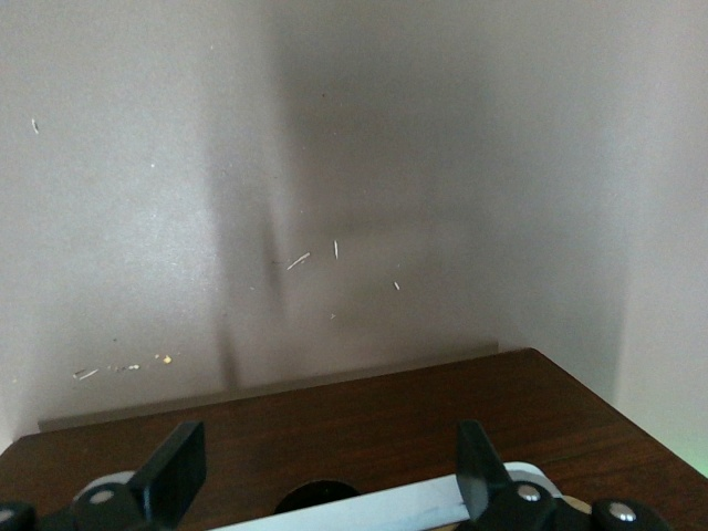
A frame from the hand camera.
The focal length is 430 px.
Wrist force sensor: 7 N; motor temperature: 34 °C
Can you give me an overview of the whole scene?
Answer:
The view looks across a dark wooden surface towards a plain greyish-white wall marked with small chips and scratches. Soft shadows fall across the wall, and a faint green glow shows at the right. Two black gripper fingers reach in from the bottom, with a white strip and a dark round hole or spot near them.
Looking at this photo, what's the depth of point (434, 402) (mm)?
Answer:
254mm
From point (33, 383), how far is the point located at (365, 511) (mm)?
Answer:
214mm
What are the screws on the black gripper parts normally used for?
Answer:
They are used to fasten parts together.
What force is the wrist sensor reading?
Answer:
7 N
What's the distance from my viewpoint to point (179, 346) (mm)?
Answer:
261mm
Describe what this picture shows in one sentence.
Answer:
A dark brown wooden surface with a white strip lying on it sits against a scuffed, pale wall, with black gripper parts at the bottom edge.
Which of these is closer to the viewer: the point located at (365, 511) or point (231, 394)?
Answer:
the point located at (365, 511)
